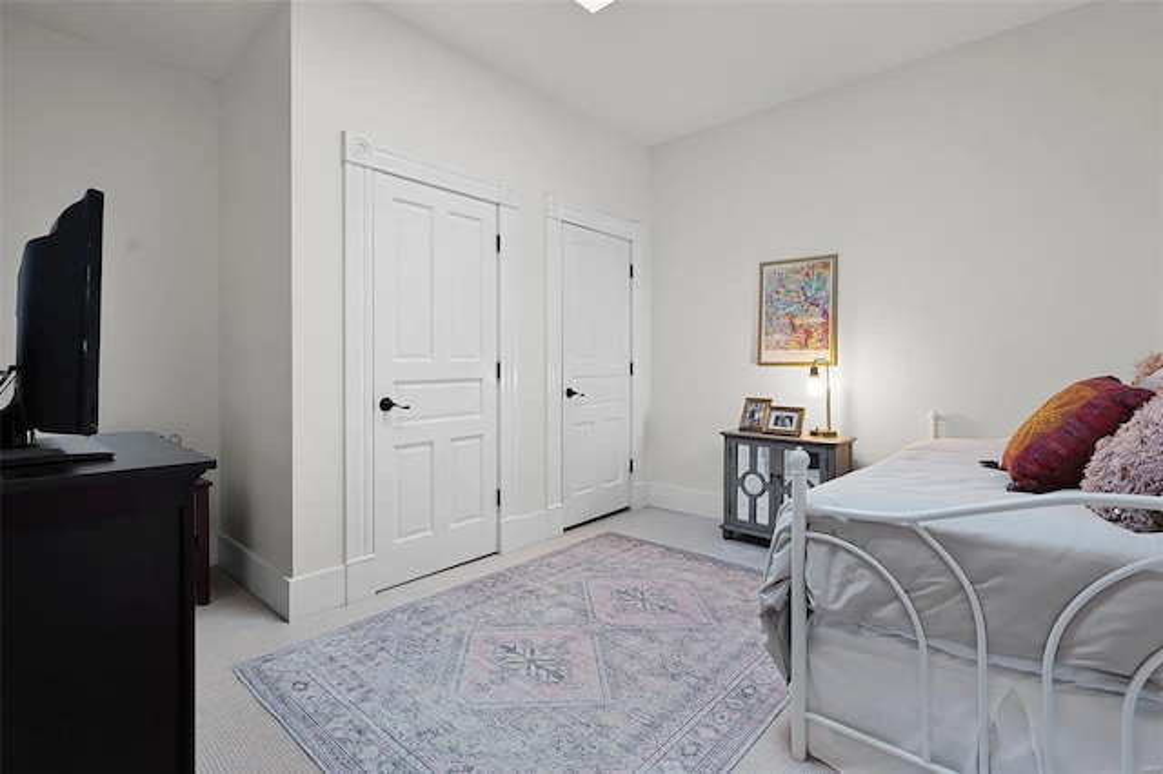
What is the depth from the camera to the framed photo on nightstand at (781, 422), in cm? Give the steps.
Opposite edges: (765, 420), (804, 420)
Real size across the line of sight ≈ 24.2 cm
Apparent size = 804 - 765 = 39 px
Focal length ≈ 570 px
Distance from the camera = focal length * real size / apparent size = 570 * 24.2 / 39 = 353.7 cm
